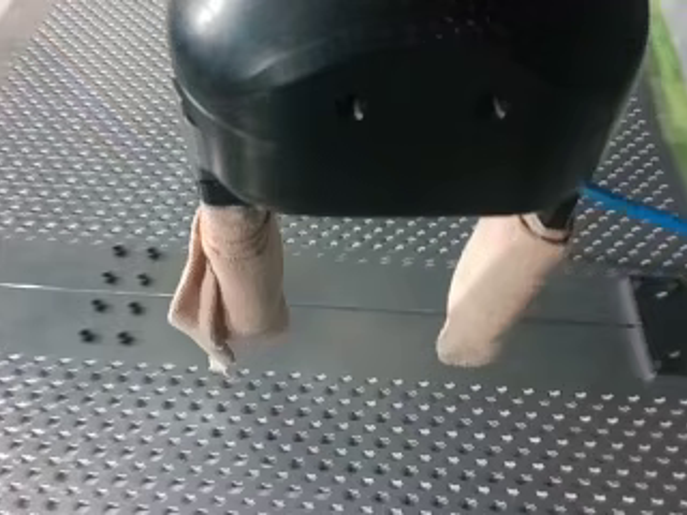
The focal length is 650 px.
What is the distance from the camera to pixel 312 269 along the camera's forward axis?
0.577 meters

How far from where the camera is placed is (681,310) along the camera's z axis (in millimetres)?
556

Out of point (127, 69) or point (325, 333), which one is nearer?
point (325, 333)

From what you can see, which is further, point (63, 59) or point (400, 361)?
point (63, 59)

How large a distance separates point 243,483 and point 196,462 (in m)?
0.038

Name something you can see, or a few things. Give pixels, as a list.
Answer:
- cable (677,222)

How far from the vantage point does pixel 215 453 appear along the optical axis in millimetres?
461

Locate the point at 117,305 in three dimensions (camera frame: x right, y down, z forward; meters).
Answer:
(-0.190, 0.041, 0.544)

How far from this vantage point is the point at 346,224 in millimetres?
614

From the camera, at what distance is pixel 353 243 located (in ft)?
1.961

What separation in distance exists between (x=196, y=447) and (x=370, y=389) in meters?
0.136

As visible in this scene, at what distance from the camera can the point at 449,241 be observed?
1.982 feet

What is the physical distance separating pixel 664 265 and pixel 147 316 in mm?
457

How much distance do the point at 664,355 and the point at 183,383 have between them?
1.248 feet

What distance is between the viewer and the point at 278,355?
1.695 ft

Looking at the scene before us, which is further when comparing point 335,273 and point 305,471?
point 335,273

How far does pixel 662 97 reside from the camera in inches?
29.82

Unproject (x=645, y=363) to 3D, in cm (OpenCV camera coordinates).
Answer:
(24.0, 8.5, 52.2)
